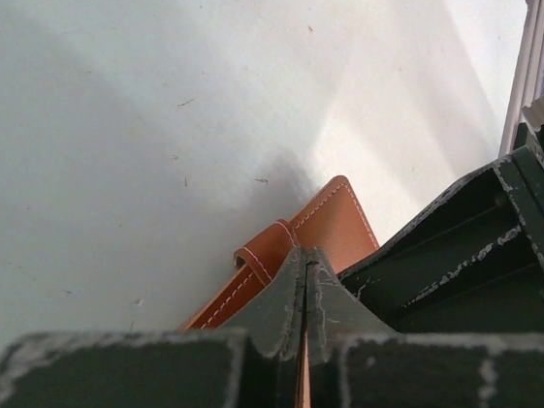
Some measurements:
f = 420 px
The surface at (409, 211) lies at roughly 9.4 inches from the camera.
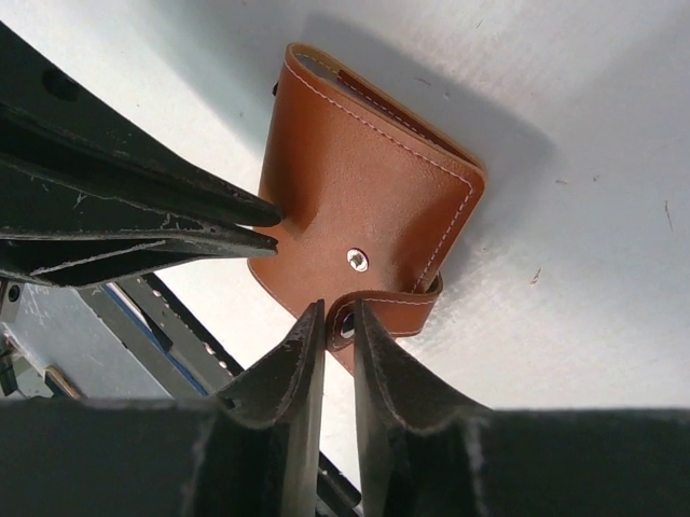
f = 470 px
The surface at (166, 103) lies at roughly 8.3 inches from the camera.
